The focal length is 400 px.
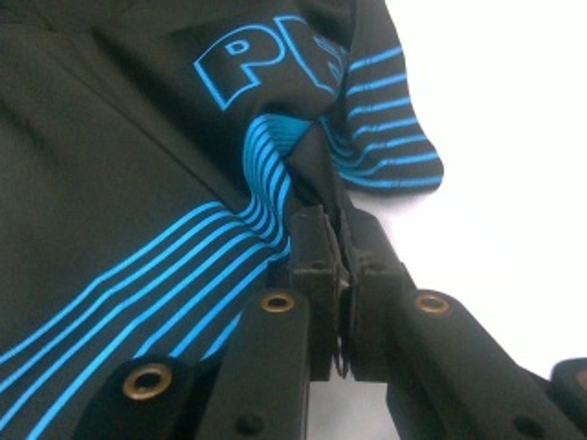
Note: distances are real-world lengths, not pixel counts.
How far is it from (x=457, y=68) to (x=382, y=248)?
0.529 ft

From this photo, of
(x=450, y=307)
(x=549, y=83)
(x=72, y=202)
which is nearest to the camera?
(x=450, y=307)

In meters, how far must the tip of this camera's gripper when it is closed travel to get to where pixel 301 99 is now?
0.073

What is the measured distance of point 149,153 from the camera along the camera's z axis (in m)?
0.171

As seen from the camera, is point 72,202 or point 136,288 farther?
point 72,202

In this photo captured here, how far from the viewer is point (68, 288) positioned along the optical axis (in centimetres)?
14.1

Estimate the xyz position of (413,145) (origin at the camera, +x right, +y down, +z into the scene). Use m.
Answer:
(0.050, -0.031, 0.166)

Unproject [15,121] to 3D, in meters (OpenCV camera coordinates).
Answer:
(-0.127, -0.045, 0.180)

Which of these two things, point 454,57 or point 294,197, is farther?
point 454,57

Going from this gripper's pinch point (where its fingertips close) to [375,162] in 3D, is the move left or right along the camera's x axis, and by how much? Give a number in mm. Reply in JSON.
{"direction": "right", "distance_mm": 25}

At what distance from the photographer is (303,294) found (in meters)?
0.080

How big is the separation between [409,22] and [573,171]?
116 mm

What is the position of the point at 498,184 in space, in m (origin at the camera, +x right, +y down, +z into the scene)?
(0.092, -0.016, 0.179)

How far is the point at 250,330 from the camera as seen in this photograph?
0.066 m

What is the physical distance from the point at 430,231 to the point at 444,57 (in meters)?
0.103

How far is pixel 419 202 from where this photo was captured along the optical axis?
0.175 meters

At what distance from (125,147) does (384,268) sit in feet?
0.443

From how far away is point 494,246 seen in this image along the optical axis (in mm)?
167

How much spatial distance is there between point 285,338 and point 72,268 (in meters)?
0.115

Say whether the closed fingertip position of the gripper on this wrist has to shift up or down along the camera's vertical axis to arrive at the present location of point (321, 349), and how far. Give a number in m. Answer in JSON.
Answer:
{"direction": "down", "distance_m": 0.020}

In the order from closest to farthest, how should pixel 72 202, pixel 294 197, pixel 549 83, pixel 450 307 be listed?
pixel 450 307
pixel 294 197
pixel 72 202
pixel 549 83

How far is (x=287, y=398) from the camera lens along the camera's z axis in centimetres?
5.2

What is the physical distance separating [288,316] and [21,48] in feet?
0.681

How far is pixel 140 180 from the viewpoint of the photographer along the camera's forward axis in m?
0.166

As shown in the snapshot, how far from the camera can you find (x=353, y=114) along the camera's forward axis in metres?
0.164

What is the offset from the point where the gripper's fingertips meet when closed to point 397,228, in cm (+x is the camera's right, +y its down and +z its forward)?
(3.6, -0.3, 5.8)

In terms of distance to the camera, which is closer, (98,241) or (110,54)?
(98,241)
